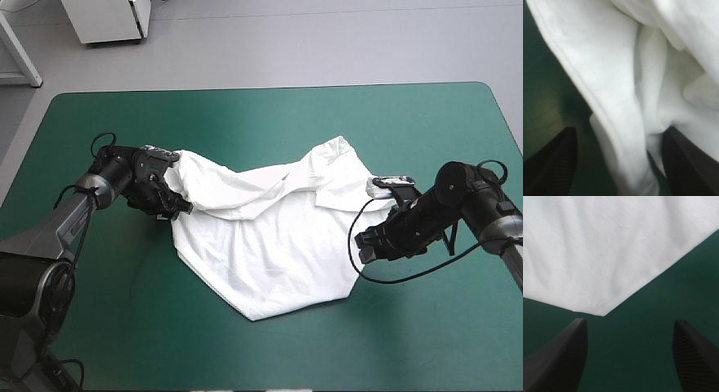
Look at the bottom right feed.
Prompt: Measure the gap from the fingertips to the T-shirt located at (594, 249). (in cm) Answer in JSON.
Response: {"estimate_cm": 11.8}

